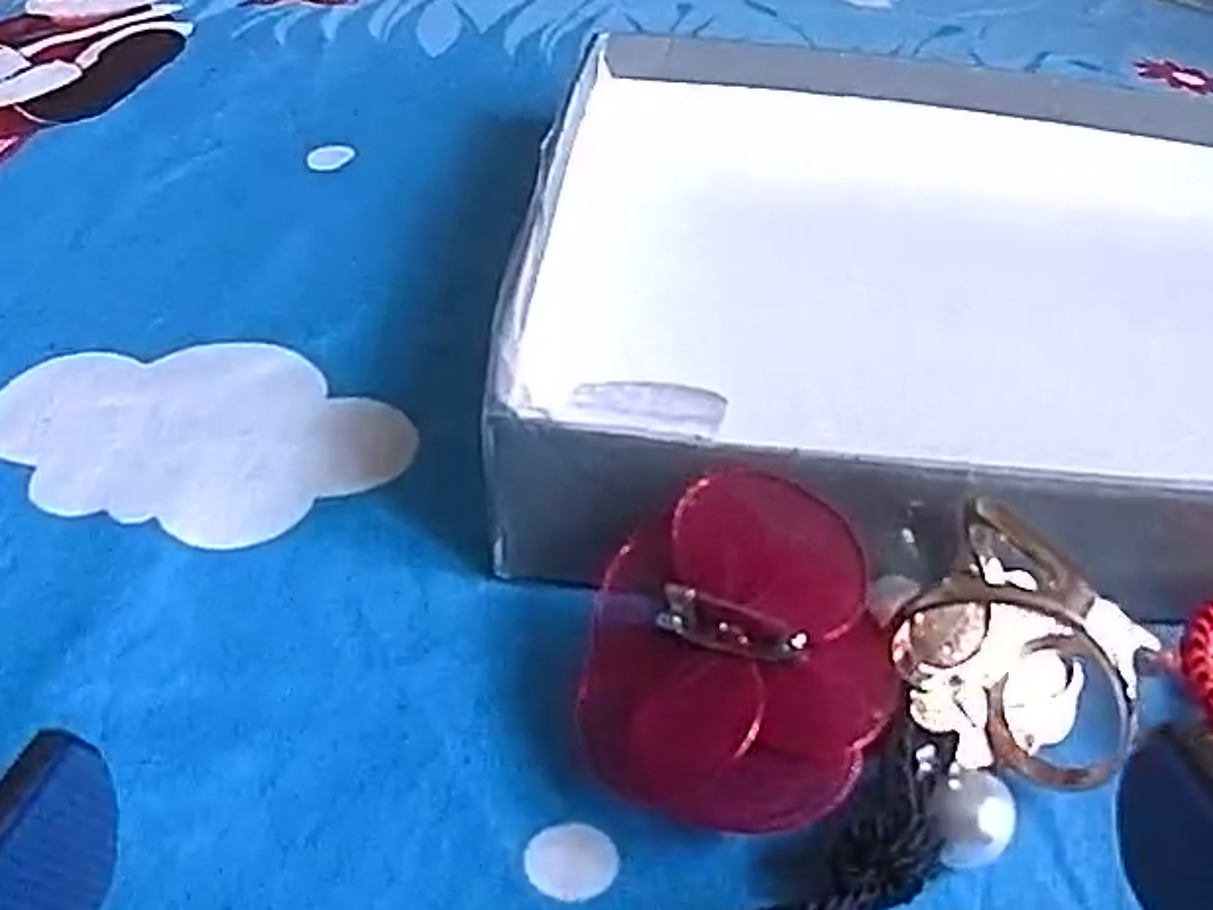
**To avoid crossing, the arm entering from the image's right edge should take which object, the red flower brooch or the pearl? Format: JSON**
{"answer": "the pearl"}

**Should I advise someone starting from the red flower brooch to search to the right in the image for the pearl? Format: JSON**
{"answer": "yes"}

